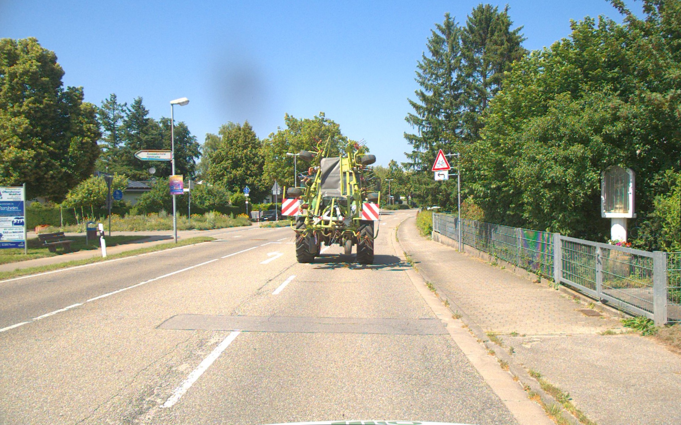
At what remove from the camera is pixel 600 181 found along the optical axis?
10.8m

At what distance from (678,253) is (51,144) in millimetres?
26834

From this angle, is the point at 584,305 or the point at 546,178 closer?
the point at 584,305

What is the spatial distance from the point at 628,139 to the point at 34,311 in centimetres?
1053

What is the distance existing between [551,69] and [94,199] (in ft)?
166

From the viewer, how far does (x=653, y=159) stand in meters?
11.0

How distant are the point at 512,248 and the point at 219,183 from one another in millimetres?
64886

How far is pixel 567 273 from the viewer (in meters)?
10.2

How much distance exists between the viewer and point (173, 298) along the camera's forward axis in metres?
10.2

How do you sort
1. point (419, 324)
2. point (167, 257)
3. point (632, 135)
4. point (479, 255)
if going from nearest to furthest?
point (419, 324) < point (632, 135) < point (479, 255) < point (167, 257)

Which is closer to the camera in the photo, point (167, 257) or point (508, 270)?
point (508, 270)

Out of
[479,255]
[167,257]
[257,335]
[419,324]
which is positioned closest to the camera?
[257,335]

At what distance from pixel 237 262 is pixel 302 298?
7.28 metres

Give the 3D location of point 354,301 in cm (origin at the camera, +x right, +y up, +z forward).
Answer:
(15, -152, 990)

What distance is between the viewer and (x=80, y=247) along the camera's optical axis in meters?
27.4

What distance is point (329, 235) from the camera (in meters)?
15.0

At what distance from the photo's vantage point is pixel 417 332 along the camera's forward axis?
7.46 m

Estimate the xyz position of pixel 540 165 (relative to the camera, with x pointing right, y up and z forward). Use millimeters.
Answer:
(3804, 820, 11212)

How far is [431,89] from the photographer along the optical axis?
53784 millimetres

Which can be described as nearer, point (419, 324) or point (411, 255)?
point (419, 324)

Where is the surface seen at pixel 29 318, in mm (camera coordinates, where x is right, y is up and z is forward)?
(-4546, -1509, 8231)

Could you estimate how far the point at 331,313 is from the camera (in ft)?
28.6

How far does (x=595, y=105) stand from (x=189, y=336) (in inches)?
328
